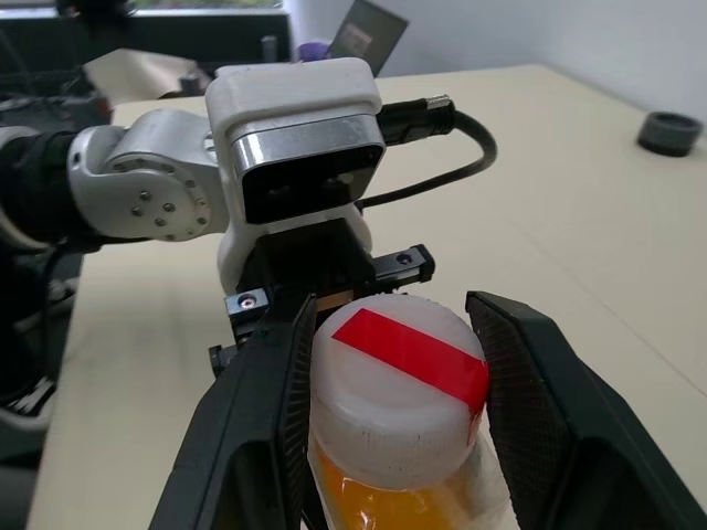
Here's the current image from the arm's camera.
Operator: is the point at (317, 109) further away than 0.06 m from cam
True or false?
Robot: true
